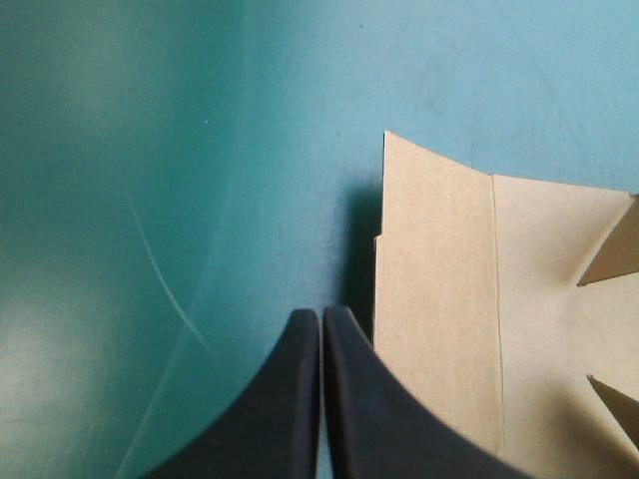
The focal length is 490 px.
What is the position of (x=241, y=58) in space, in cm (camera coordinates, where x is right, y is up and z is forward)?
(-4.6, 9.7, 30.6)

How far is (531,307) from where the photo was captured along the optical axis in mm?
305

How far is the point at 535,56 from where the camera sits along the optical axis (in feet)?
1.13

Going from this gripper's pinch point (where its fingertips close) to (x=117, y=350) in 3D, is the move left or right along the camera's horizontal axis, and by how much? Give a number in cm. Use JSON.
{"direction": "left", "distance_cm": 10.6}

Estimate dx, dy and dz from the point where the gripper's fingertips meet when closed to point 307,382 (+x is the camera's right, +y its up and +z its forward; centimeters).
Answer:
(-0.3, 0.3, -3.6)

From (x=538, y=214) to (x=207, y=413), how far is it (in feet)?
0.76

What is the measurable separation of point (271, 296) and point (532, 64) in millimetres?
239

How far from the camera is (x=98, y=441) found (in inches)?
9.96

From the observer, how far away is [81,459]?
250mm

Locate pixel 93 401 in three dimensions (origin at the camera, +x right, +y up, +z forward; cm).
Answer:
(-11.4, -9.6, 25.6)

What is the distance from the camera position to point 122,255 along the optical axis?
0.27 m

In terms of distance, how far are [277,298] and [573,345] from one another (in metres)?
0.18

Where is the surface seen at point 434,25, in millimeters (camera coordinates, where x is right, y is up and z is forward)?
(80, 128, 335)

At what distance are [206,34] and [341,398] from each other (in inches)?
10.81

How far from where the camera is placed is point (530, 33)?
348 mm

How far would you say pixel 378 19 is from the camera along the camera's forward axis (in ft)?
1.08

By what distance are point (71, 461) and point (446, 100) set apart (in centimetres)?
29.8

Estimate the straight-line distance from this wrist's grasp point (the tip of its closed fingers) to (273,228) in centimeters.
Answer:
17.2

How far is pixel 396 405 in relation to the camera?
2.99 inches

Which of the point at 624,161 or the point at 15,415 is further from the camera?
the point at 624,161

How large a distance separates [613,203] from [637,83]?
9.6cm

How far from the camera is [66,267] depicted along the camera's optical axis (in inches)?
10.43

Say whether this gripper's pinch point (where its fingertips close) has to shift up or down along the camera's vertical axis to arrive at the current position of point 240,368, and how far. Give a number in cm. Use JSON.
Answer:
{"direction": "down", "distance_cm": 5.3}

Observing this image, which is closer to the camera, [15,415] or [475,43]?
[15,415]
